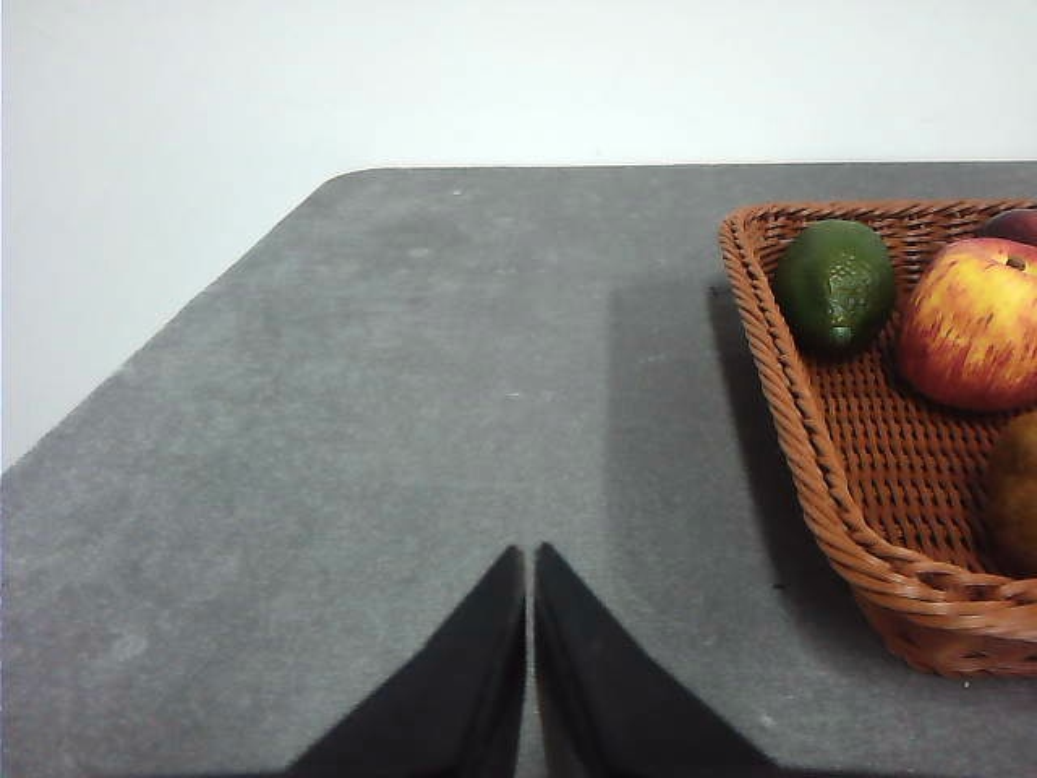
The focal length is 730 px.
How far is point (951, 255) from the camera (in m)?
0.31
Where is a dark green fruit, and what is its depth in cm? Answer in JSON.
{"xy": [833, 282], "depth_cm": 34.8}
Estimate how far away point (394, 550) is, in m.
0.29
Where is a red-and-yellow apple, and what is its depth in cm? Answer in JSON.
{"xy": [971, 320], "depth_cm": 29.7}
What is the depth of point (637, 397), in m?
0.37
